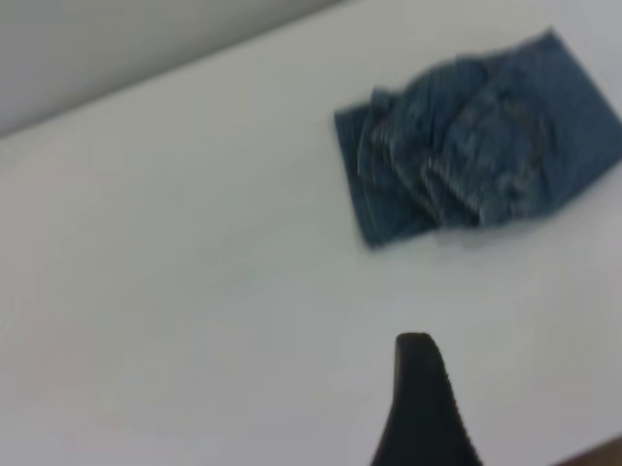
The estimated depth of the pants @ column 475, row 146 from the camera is 0.556 m.
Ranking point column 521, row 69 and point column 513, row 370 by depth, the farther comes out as point column 521, row 69.
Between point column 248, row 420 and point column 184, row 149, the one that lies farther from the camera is point column 184, row 149.
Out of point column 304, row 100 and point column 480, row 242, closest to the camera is point column 480, row 242.
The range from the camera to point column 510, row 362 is 0.532 m.
